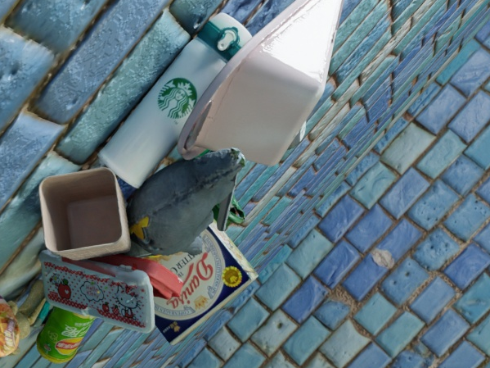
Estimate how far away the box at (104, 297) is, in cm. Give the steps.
Opposite edges: (41, 276), (154, 304)
True size parallel to the image plane ~ 14.9 cm
Size in pixels = sqrt((154 - 41)**2 + (304 - 276)**2) = 116 px
Focal length ~ 750 px
Distance = focal length * true size / size in pixels = 750 * 14.9 / 116 = 96.3 cm
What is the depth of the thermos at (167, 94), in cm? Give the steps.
Opposite edges: (241, 23), (115, 176)
True size parallel to the image plane ~ 23.5 cm
Size in pixels = sqrt((241 - 115)**2 + (176 - 23)**2) = 198 px
Distance = focal length * true size / size in pixels = 750 * 23.5 / 198 = 89.0 cm
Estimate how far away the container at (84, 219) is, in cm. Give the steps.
Opposite edges: (78, 171), (89, 259)
True size parallel to the image plane ~ 10.5 cm
Size in pixels = sqrt((89 - 78)**2 + (259 - 171)**2) = 89 px
Distance = focal length * true size / size in pixels = 750 * 10.5 / 89 = 88.5 cm
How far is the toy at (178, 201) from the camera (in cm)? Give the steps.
Opposite edges: (128, 201), (229, 201)
True size parallel to the image plane ~ 13.1 cm
Size in pixels = 229 - 128 = 101 px
Distance = focal length * true size / size in pixels = 750 * 13.1 / 101 = 97.3 cm
